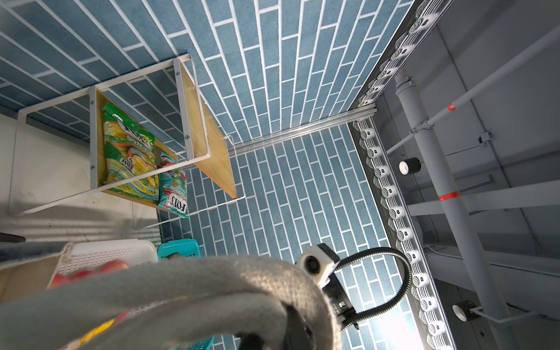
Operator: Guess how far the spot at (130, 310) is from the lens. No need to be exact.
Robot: ~7cm
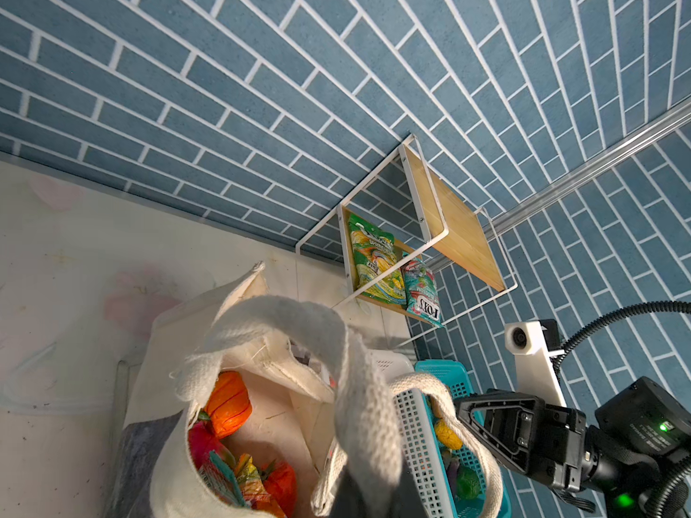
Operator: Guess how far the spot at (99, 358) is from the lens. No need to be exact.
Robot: ~42cm
